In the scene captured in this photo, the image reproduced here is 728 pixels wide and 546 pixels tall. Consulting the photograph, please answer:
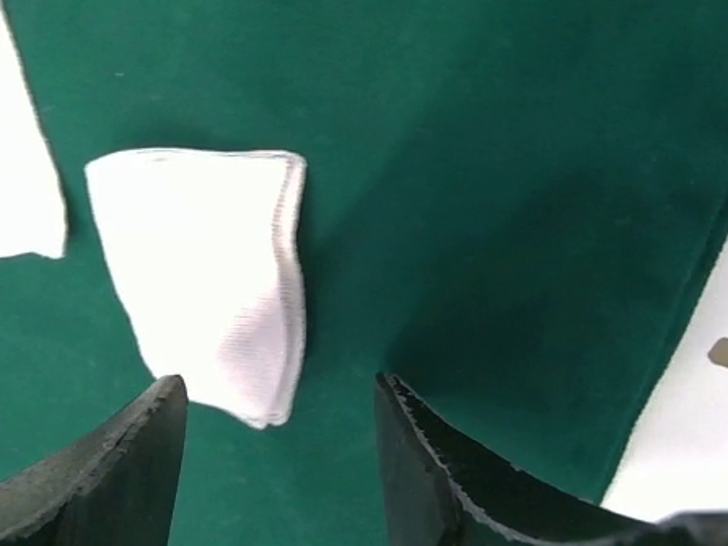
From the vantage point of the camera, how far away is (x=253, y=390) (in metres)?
0.159

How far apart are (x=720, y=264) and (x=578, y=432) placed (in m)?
0.045

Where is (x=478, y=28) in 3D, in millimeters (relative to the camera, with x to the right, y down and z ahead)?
(19, -42, 111)

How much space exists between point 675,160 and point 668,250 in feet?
0.053

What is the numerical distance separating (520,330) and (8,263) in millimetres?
148

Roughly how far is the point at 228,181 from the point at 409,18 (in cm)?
5.2

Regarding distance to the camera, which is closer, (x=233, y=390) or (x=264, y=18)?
(x=264, y=18)

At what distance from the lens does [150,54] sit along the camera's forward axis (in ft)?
0.442

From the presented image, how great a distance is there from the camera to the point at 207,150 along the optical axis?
14.1 cm

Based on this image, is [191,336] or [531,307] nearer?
[531,307]

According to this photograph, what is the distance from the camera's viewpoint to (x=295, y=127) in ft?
0.431

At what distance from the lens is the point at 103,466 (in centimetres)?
8.7

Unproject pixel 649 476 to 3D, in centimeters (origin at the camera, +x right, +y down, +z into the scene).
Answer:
(6.3, 4.5, 14.4)

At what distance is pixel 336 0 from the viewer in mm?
117

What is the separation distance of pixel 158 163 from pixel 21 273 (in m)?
0.074

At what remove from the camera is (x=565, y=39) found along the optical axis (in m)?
0.107

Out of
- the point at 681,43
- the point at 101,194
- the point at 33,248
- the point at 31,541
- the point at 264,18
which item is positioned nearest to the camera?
the point at 31,541

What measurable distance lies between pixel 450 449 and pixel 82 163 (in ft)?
0.372

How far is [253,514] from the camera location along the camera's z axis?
192 millimetres

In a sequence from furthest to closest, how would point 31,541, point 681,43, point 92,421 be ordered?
1. point 92,421
2. point 681,43
3. point 31,541

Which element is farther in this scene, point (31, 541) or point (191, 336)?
point (191, 336)

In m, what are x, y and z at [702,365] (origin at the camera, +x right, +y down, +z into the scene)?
(0.066, 0.018, 0.129)

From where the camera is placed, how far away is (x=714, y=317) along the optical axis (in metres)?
0.124
